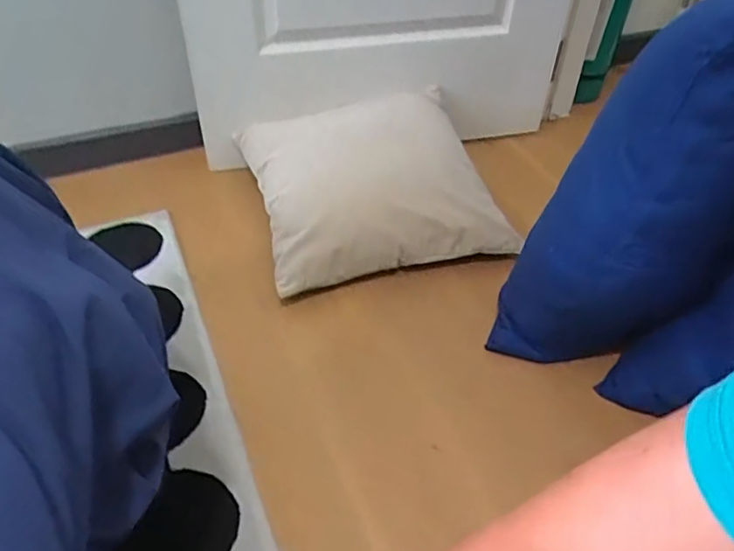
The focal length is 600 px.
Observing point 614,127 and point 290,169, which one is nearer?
point 614,127

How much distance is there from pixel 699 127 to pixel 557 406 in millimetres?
467

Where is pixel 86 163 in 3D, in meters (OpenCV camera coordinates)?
(-0.639, -0.255, 1.355)

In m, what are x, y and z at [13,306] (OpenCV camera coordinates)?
(-0.238, 0.021, 0.402)

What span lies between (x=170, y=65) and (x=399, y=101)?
462 millimetres

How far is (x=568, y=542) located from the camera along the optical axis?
11.82 inches

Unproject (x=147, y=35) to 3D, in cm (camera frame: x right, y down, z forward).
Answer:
(-42.6, -46.5, 115.5)

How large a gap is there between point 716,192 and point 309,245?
61.9 centimetres

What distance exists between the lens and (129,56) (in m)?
1.193

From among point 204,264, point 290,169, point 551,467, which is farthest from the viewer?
point 204,264

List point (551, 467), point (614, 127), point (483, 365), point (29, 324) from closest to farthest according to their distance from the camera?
point (29, 324) < point (614, 127) < point (551, 467) < point (483, 365)

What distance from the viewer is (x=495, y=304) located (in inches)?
41.78

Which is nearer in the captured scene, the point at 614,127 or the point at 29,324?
the point at 29,324

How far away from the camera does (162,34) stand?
3.768ft

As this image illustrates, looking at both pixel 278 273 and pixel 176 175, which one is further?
pixel 176 175

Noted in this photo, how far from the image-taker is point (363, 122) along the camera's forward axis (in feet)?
3.497

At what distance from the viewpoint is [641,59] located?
2.114ft

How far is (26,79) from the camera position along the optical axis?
124.2 centimetres

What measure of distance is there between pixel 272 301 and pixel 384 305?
190mm

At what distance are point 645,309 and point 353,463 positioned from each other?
458mm

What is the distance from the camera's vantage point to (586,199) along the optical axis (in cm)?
78.7

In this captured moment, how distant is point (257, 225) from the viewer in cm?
119.9

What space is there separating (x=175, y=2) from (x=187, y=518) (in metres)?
0.885
